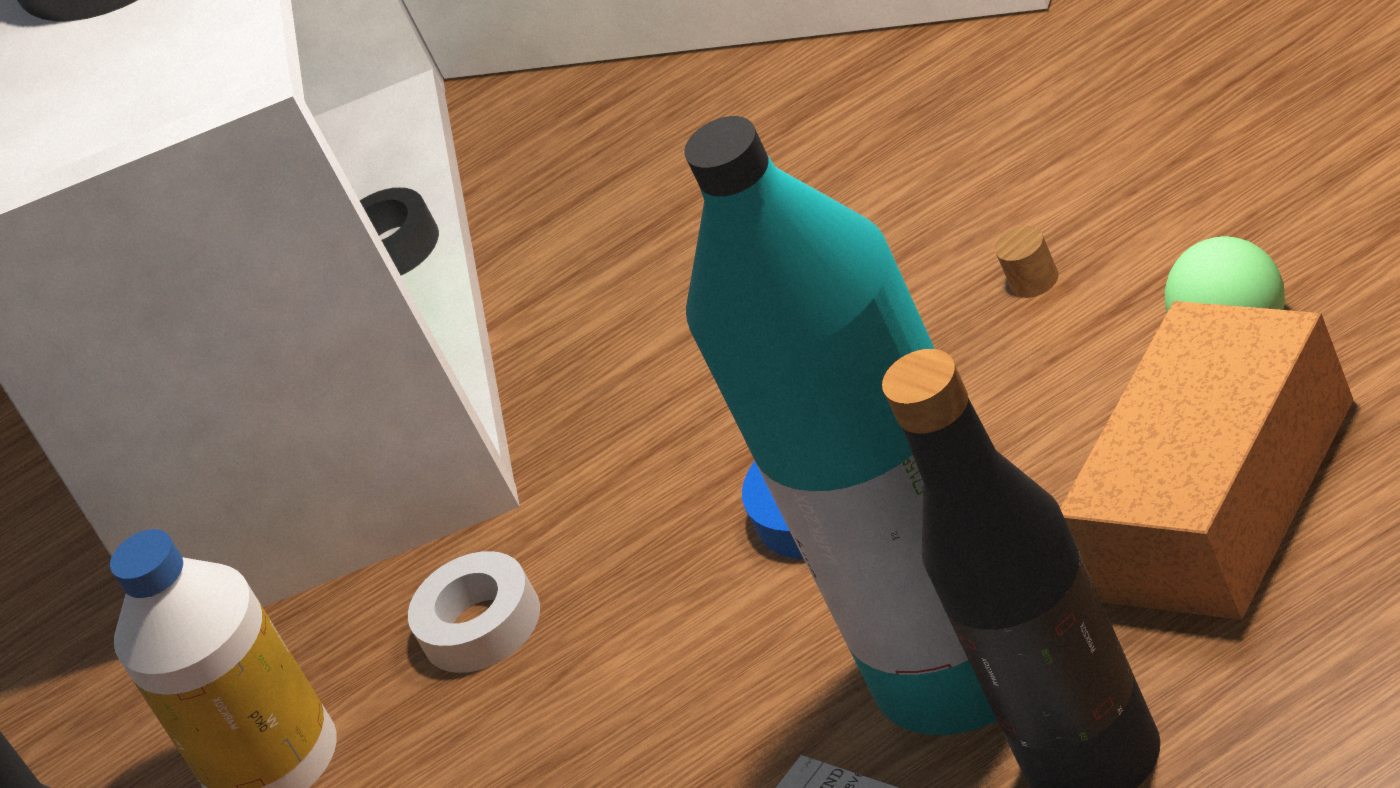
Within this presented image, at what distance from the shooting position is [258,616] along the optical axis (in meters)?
2.019

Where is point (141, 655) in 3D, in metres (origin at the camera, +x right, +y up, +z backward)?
(-0.251, -0.117, -2.002)

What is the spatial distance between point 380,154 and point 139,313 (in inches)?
13.80

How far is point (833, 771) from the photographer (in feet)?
6.310

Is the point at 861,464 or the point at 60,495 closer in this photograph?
the point at 861,464

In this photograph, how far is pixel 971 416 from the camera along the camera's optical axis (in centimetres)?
175.9

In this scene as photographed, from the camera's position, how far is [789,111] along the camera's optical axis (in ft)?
7.534

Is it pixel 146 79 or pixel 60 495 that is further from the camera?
pixel 60 495

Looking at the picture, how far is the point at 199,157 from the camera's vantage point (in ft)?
6.541

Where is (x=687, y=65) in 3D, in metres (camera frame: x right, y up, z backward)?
(-0.007, 0.174, -2.357)

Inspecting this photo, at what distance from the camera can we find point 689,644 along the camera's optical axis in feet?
6.677

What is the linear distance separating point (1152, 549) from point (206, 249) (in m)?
0.453

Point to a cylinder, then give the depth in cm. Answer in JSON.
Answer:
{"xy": [1026, 261], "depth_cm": 210.8}

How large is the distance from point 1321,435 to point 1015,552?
0.242 meters

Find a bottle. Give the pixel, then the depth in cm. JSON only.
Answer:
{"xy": [1019, 594], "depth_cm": 179.0}

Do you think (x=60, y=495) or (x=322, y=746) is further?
(x=60, y=495)

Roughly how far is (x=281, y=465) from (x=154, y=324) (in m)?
0.105

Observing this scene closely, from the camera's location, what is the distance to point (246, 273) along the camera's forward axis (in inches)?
80.22

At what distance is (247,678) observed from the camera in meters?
2.013
